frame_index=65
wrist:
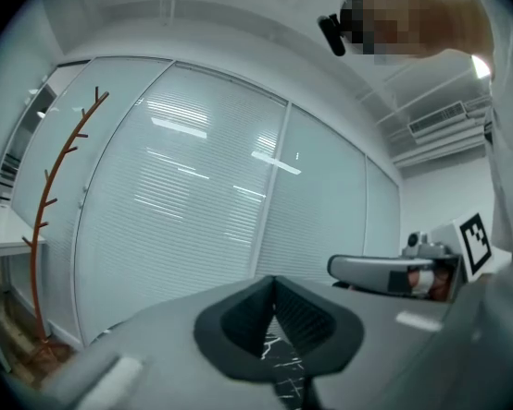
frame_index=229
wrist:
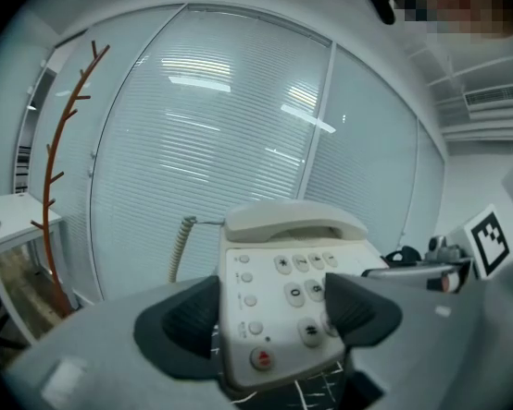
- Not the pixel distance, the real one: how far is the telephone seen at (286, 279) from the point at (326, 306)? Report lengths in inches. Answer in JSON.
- {"answer_in": 1.4}
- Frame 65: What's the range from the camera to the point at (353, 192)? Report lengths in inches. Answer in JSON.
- {"answer_in": 50.3}
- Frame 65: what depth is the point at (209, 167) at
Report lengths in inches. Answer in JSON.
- {"answer_in": 34.0}
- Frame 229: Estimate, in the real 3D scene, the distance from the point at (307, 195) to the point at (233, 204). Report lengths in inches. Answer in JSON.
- {"answer_in": 15.4}
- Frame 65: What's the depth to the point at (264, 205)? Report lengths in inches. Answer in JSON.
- {"answer_in": 36.9}
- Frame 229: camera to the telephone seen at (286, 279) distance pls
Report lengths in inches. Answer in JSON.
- {"answer_in": 3.6}
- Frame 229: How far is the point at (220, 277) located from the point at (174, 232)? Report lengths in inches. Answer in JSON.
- {"answer_in": 27.3}
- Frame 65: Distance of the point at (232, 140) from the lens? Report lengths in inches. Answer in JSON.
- {"answer_in": 37.1}
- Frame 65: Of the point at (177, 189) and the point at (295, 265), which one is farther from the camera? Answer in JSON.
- {"answer": "point at (295, 265)"}
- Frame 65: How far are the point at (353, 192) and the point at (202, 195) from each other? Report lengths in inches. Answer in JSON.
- {"answer_in": 55.9}
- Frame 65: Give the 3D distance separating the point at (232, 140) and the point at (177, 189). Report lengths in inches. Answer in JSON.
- {"answer_in": 19.9}
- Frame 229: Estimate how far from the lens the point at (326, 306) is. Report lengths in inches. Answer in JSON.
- {"answer_in": 3.1}
